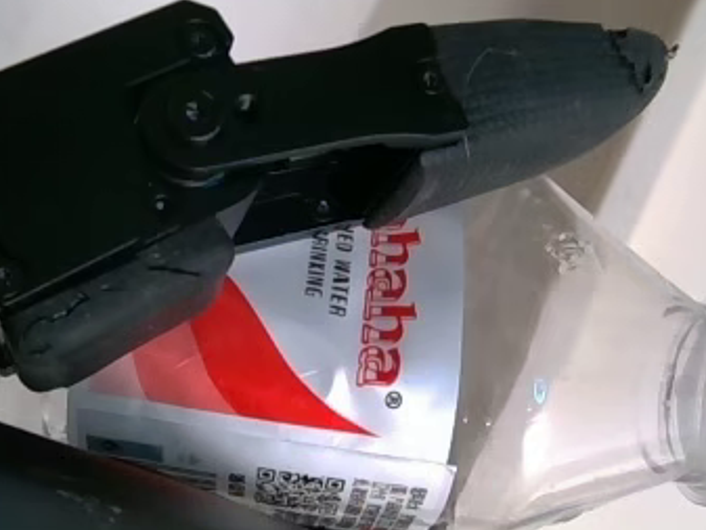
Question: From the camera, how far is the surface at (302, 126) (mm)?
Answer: Approx. 83 mm

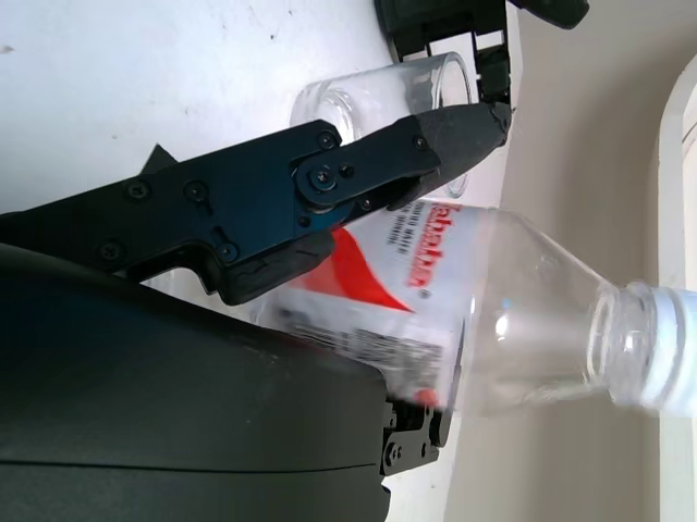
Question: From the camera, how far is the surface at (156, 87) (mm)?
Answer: Approx. 166 mm

